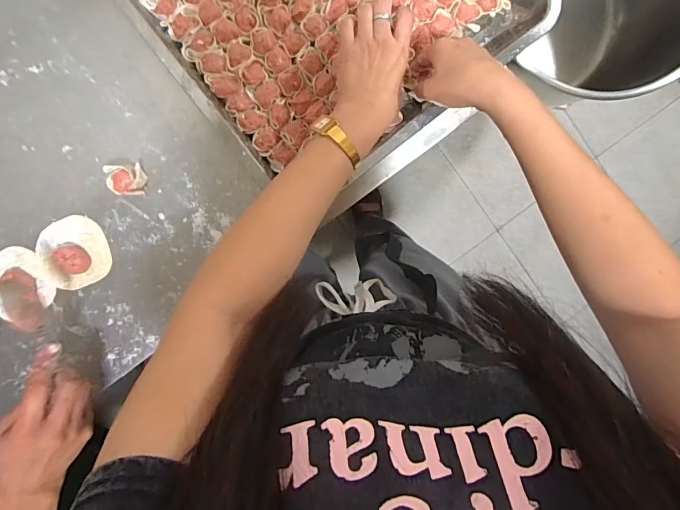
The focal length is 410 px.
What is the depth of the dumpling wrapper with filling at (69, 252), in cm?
47.7
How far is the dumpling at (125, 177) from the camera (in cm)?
46.7
